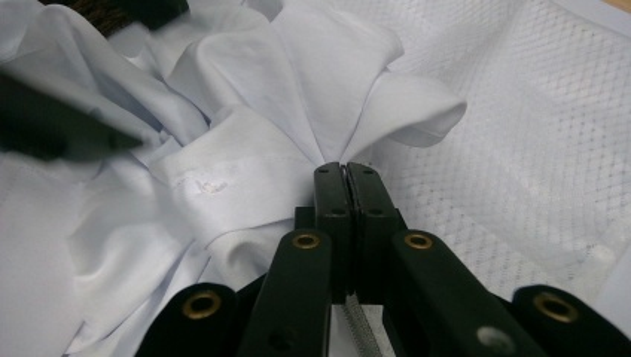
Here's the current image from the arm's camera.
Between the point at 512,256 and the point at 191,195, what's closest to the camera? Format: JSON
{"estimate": "point at 191,195"}
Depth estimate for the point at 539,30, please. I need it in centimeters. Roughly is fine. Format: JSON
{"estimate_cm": 24}
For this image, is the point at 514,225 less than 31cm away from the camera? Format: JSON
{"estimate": true}
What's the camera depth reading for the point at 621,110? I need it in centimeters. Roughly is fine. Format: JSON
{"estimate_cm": 21}
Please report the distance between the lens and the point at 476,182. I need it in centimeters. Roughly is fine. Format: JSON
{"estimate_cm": 20}
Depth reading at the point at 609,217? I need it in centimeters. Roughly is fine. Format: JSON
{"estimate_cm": 19}
